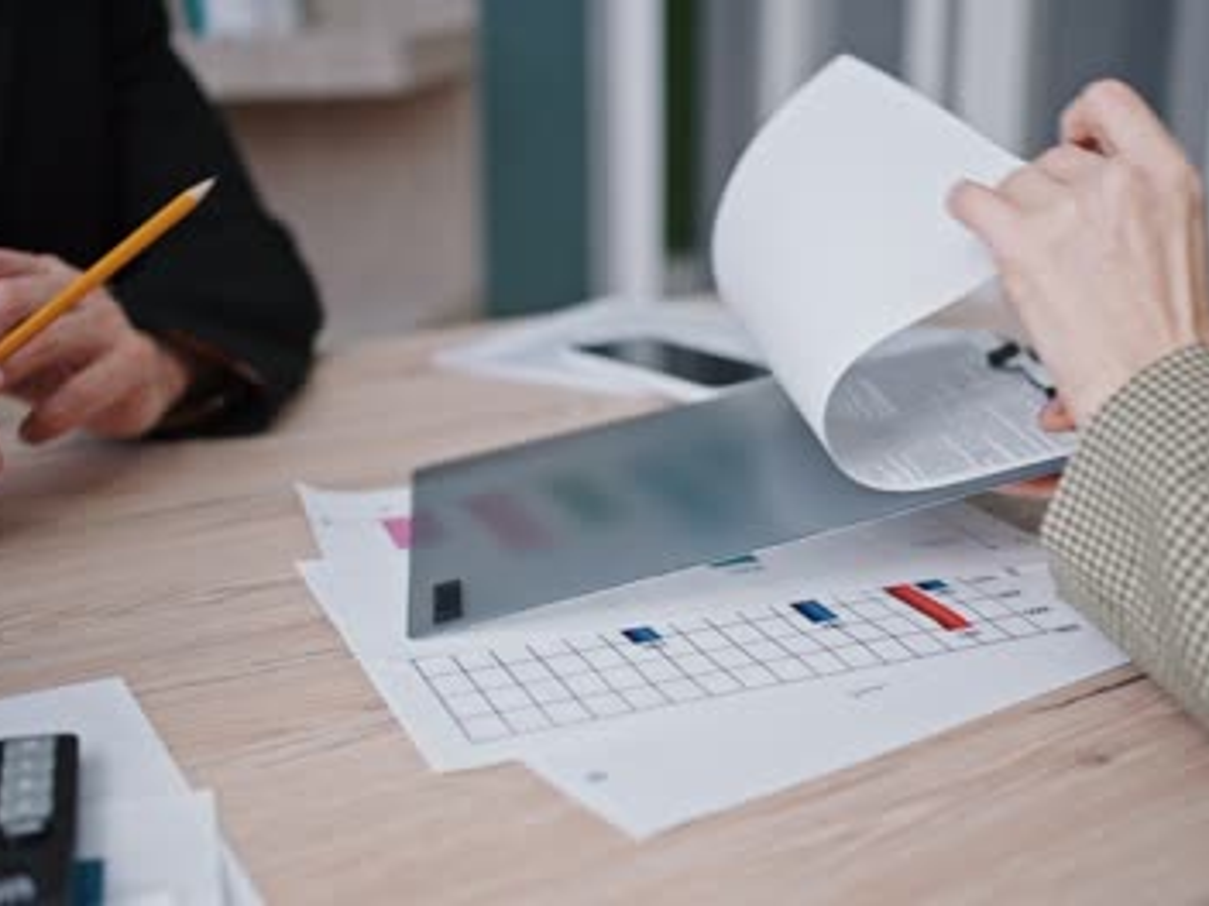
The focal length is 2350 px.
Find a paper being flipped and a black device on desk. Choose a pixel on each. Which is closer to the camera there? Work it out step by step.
Paper being flipped: pixel (874, 279), depth ≈ 90.5 cm
Black device on desk: pixel (678, 362), depth ≈ 120.5 cm
Comparison: 90.5 < 120.5
Closer to the camera: paper being flipped
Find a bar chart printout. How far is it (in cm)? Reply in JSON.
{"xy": [712, 660], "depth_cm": 82.5}
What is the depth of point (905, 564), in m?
0.906
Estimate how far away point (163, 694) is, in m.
0.812
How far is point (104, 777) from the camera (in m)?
0.757
